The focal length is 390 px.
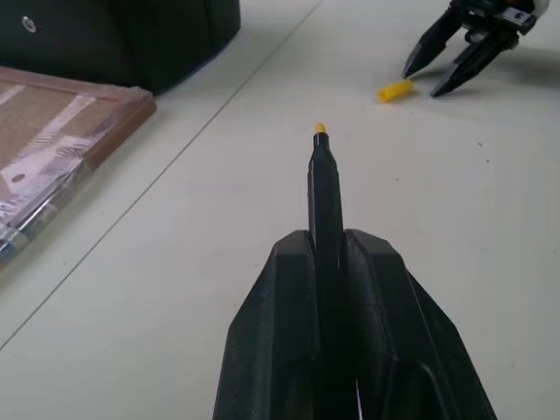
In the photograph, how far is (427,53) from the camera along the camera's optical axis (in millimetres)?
338

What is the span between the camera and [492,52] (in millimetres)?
310

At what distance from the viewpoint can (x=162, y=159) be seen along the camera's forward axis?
0.31 m

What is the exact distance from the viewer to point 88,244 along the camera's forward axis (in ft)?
0.84

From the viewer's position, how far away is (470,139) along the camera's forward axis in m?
0.29

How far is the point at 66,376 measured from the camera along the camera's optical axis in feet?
0.65

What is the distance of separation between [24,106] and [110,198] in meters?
0.15

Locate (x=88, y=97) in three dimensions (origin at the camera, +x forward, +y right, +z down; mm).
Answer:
(343, -169, -100)

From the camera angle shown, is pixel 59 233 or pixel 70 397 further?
pixel 59 233

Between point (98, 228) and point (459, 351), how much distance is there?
0.26m

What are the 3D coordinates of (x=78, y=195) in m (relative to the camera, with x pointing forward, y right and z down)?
(0.286, -0.148, -0.010)

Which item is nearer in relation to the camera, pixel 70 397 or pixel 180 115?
pixel 70 397

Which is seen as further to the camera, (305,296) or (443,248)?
(443,248)

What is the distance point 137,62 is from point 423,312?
338 mm

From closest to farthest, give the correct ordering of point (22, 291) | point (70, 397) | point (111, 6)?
point (70, 397) → point (22, 291) → point (111, 6)

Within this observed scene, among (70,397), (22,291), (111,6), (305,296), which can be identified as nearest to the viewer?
(305,296)

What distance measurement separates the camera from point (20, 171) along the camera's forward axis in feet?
0.95

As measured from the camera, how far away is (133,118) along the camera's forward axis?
0.33 meters

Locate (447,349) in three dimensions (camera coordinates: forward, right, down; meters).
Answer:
(0.061, 0.027, 0.023)

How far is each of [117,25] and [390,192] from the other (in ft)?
0.83

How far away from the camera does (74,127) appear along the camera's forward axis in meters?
0.32

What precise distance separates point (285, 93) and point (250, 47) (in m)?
0.11

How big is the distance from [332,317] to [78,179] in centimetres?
26.5
